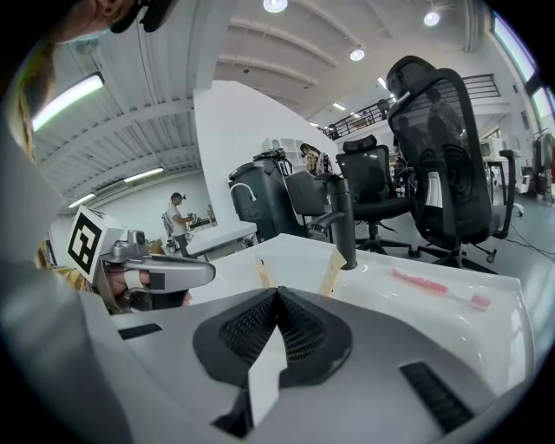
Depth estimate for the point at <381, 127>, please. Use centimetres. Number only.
337
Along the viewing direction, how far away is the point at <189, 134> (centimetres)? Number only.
231
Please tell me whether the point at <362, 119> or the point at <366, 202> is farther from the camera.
point at <362, 119>
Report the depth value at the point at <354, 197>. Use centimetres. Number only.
112
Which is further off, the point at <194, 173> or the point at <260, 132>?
point at <194, 173>
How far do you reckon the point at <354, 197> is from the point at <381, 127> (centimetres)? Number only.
493
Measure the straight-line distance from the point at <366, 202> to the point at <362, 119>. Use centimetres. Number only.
561
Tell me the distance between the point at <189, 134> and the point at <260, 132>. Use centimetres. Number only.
170
